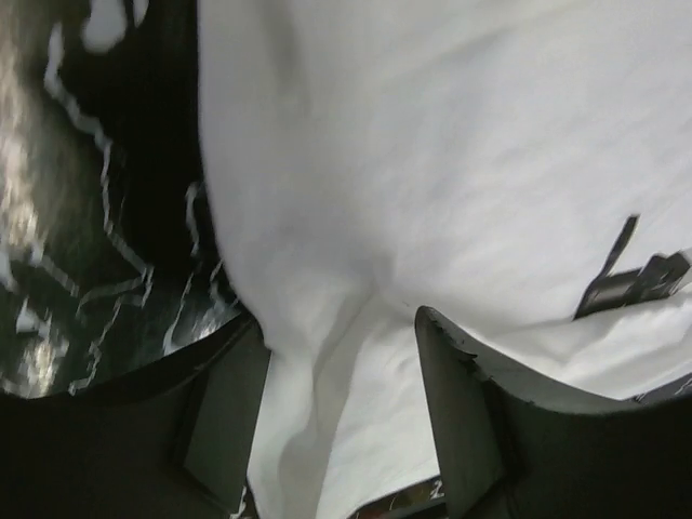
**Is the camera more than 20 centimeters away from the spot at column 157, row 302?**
no

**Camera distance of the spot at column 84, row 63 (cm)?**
9.1 centimeters

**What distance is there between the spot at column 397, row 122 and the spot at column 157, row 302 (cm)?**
9.3 centimeters

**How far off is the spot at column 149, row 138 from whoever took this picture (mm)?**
105 millimeters

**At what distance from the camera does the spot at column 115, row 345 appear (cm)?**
13.4 centimeters

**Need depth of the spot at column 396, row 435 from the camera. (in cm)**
20.9 centimeters

